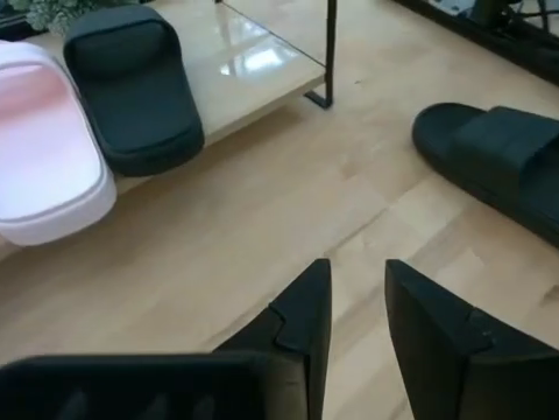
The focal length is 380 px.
### Robot, is the black slide at (122, 48) under 0.4 m from your finger tips? Reply YES or NO.
YES

### How far must the end effector move forward until its tips are level with the shelf board at (249, 74) in metres?
0.309 m

### how far should the hand go to the side and up or down to be in front of the shelf board at (249, 74)
[metres]
left 0.089 m / up 0.058 m

### What movement along the gripper's own three axes takes its tips to the pink slide at (25, 151) in metres?
left 0.229 m / up 0.006 m / forward 0.171 m

